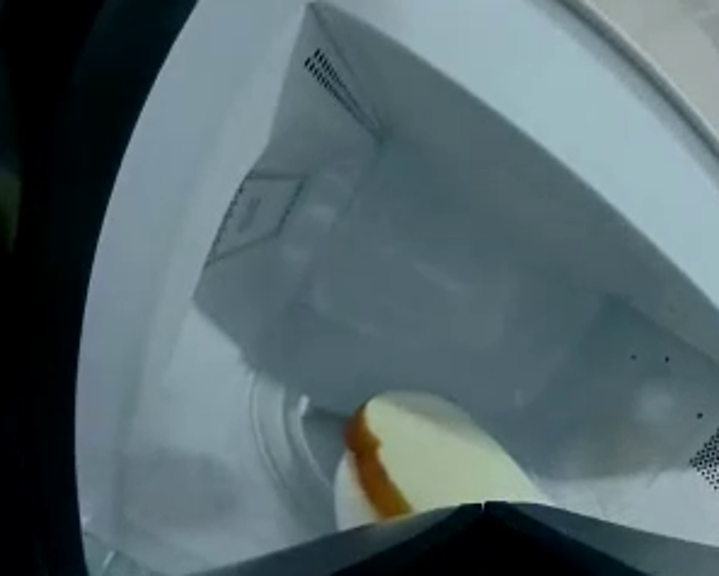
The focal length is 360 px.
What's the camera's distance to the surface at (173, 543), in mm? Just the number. 127
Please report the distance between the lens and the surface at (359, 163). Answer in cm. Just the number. 30.1
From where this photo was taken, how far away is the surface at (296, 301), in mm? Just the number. 326
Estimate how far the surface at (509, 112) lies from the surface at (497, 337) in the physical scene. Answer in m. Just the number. 0.296
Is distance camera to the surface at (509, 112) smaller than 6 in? Yes
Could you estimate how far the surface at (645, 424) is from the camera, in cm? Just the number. 20.0
